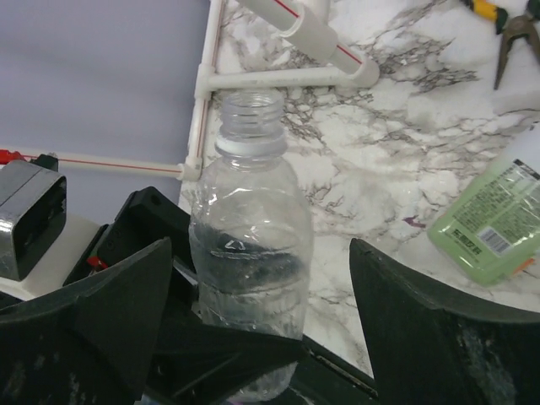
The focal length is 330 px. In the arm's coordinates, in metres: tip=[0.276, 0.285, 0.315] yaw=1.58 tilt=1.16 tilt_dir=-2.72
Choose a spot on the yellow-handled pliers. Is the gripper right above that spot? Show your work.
Yellow-handled pliers: at (518, 27)
Going straight down, the gripper lands at: (431, 244)
Offset right in the picture ≈ 0.080 m
Offset up in the picture ≈ 0.209 m
Picture right, in the arm's axes = (cos(yaw), sin(yaw)) = (cos(1.58), sin(1.58)) = (-0.009, 1.000)
Picture up, in the arm's axes = (-sin(yaw), cos(yaw)) = (-1.000, -0.009)
Move = offset right * picture right + offset up * picture up = 0.080 * (-0.009, 1.000) + 0.209 * (-1.000, -0.009) = (-0.210, 0.078) m
Target = tip + move = (0.276, 0.285) + (-0.210, 0.078) = (0.066, 0.363) m
Length of the move = sqrt((-0.210)^2 + 0.078^2) = 0.224 m
Lined up (within 0.02 m)? 0.224 >= 0.02, so no
